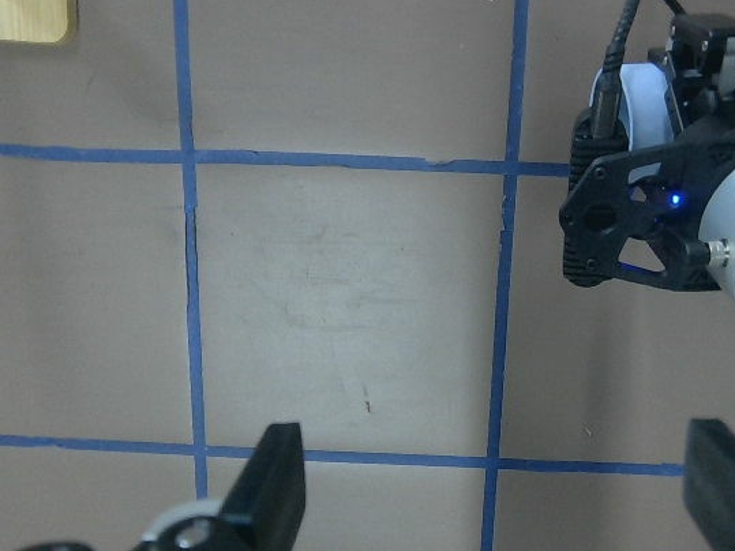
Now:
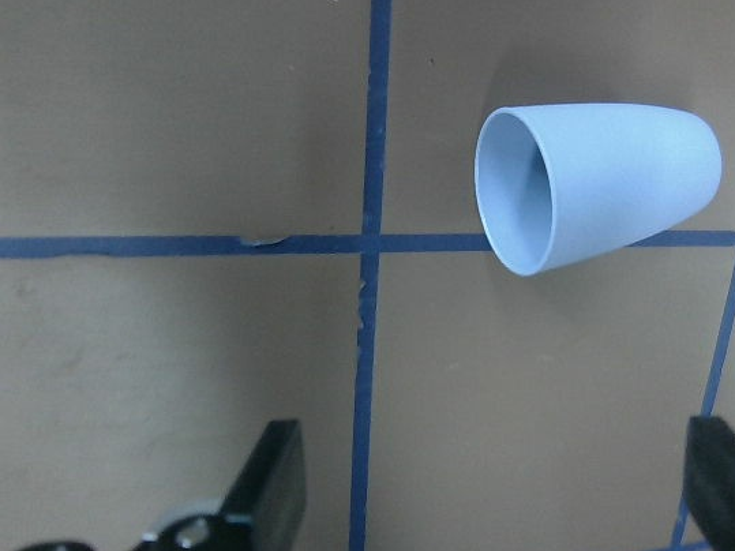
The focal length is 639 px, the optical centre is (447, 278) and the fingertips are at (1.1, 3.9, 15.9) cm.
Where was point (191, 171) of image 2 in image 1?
[398, 114]
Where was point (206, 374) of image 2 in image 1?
[398, 252]
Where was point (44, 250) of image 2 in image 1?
[311, 161]
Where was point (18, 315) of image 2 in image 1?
[293, 201]
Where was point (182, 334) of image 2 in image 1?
[385, 223]
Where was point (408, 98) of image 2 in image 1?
[539, 64]
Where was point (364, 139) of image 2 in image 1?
[508, 93]
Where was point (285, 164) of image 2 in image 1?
[456, 110]
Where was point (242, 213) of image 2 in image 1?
[427, 143]
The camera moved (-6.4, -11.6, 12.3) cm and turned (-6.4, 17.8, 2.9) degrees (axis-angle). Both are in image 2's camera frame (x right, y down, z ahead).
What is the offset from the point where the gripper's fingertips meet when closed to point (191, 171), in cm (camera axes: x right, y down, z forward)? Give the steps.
Same point in image 1: (398, 114)
Lens distortion: small
Without the rotation = (398, 114) rotated by (6.4, -17.8, -2.9) degrees = (169, 26)
Disparity in y = 26 - 171 = -145 px
Pixels from centre = 26 - 278 = -252 px
Depth = (focal length * move down - pixels from centre * move ahead) / disparity = (639 * (-11.6) - (-252) * 12.3) / (-145) = (-7412.4 - (-3099.6)) / (-145) = -4312.8 / (-145) = 29.7 cm
Right of the camera = (x - centre x) * depth / focal length = (191 - 447) * 29.7 / 639 = -11.9 cm
Down from the camera = (y - centre y) * depth / focal length = (171 - 278) * 29.7 / 639 = -5.0 cm
Offset = (right, down, depth) - fingertips = (-11.9, -5.0, 29.7) - (1.1, 3.9, 15.9) = (-13.0, -8.9, 13.8) cm
Would the fingertips close on that exact spot? no
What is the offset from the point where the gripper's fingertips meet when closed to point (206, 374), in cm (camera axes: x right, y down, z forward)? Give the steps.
Same point in image 1: (398, 252)
Lens distortion: small
Without the rotation = (398, 252) rotated by (6.4, -17.8, -2.9) degrees = (181, 183)
Disparity in y = 183 - 374 = -191 px
Pixels from centre = 183 - 278 = -95 px
Depth = (focal length * move down - pixels from centre * move ahead) / disparity = (639 * (-11.6) - (-95) * 12.3) / (-191) = (-7412.4 - (-1168.5)) / (-191) = -6243.9 / (-191) = 32.7 cm
Right of the camera = (x - centre x) * depth / focal length = (206 - 447) * 32.7 / 639 = -12.3 cm
Down from the camera = (y - centre y) * depth / focal length = (374 - 278) * 32.7 / 639 = 4.9 cm
Offset = (right, down, depth) - fingertips = (-12.3, 4.9, 32.7) - (1.1, 3.9, 15.9) = (-13.4, 1.0, 16.8) cm
Would the fingertips close on that exact spot? no
